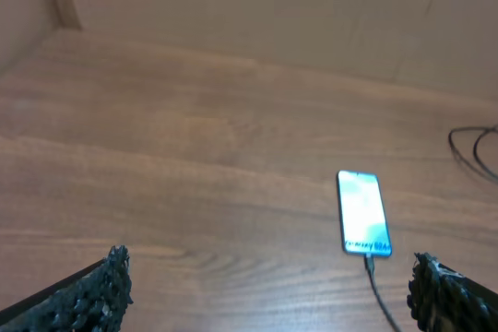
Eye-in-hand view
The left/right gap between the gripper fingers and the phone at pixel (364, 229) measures 5.6 inches right.
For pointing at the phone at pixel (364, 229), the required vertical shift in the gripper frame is down.
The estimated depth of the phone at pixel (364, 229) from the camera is 18.7 inches.
